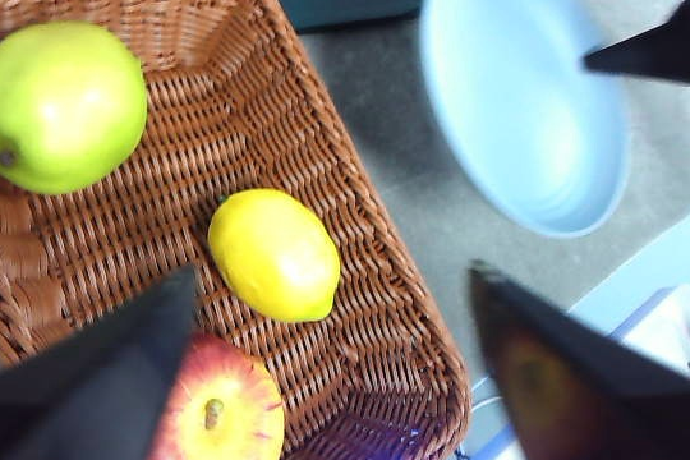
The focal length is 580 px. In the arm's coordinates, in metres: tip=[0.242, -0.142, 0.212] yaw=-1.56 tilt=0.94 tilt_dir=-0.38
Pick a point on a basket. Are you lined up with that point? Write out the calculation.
Basket: at (337, 191)
Going straight down, the gripper lands at: (144, 386)
Error right in the picture ≈ 0.082 m
Error up in the picture ≈ 0.103 m
Picture right, in the arm's axes = (cos(yaw), sin(yaw)) = (cos(-1.56), sin(-1.56)) = (0.011, -1.000)
Picture up, in the arm's axes = (-sin(yaw), cos(yaw)) = (1.000, 0.011)
Move = error right × picture right + error up × picture up = 0.082 × (0.011, -1.000) + 0.103 × (1.000, 0.011) = (0.104, -0.081) m
New position = tip + move = (0.242, -0.142) + (0.104, -0.081) = (0.346, -0.223) m
Distance to move = √(0.104² + (-0.081)²) = 0.132 m
Lined up (within 0.02 m)? 0.132 ≥ 0.02, so no
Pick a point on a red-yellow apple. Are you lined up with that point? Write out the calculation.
Red-yellow apple: at (216, 414)
Going straight down, the gripper lands at: (144, 386)
Error right in the picture ≈ 0.014 m
Error up in the picture ≈ -0.018 m
Picture right, in the arm's axes = (cos(yaw), sin(yaw)) = (cos(-1.56), sin(-1.56)) = (0.011, -1.000)
Picture up, in the arm's axes = (-sin(yaw), cos(yaw)) = (1.000, 0.011)
Move = error right × picture right + error up × picture up = 0.014 × (0.011, -1.000) + (-0.018) × (1.000, 0.011) = (-0.018, -0.014) m
New position = tip + move = (0.242, -0.142) + (-0.018, -0.014) = (0.224, -0.156) m
Distance to move = √((-0.018)² + (-0.014)²) = 0.023 m
Lined up (within 0.02 m)? 0.023 ≥ 0.02, so no
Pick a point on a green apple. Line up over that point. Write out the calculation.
Green apple: at (56, 106)
Going straight down, the gripper lands at: (144, 386)
Error right in the picture ≈ -0.068 m
Error up in the picture ≈ 0.097 m
Picture right, in the arm's axes = (cos(yaw), sin(yaw)) = (cos(-1.56), sin(-1.56)) = (0.011, -1.000)
Picture up, in the arm's axes = (-sin(yaw), cos(yaw)) = (1.000, 0.011)
Move = error right × picture right + error up × picture up = -0.068 × (0.011, -1.000) + 0.097 × (1.000, 0.011) = (0.096, 0.069) m
New position = tip + move = (0.242, -0.142) + (0.096, 0.069) = (0.338, -0.073) m
Distance to move = √(0.096² + 0.069²) = 0.118 m
Lined up before the move (within 0.02 m)? 0.118 ≥ 0.02, so no
